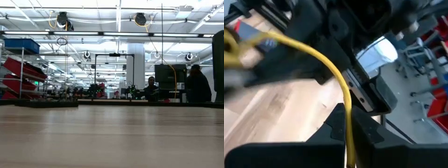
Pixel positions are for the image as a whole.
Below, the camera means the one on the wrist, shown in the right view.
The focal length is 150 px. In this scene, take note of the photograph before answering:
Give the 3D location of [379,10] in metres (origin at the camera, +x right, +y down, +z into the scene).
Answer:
(0.036, -0.059, 0.122)

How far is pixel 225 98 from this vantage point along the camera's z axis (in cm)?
10.6

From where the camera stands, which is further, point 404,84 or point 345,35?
point 404,84

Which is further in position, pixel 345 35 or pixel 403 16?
pixel 345 35

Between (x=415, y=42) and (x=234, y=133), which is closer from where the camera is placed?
(x=234, y=133)

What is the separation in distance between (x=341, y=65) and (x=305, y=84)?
1.380 feet

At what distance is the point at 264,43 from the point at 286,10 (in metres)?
0.348

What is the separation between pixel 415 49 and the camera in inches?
127.22

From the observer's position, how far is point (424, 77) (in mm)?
4072

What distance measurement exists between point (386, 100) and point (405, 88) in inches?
136.38

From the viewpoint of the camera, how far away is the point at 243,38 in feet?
1.422

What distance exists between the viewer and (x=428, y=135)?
2.985 m

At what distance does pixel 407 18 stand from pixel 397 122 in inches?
101.56

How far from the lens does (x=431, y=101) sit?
9.915 ft

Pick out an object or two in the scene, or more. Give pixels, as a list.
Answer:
- yellow cord [346, 122]

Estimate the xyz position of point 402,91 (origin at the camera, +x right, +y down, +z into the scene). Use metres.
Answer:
(1.342, 0.148, 3.087)

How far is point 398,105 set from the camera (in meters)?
2.694

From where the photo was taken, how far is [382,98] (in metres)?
0.142
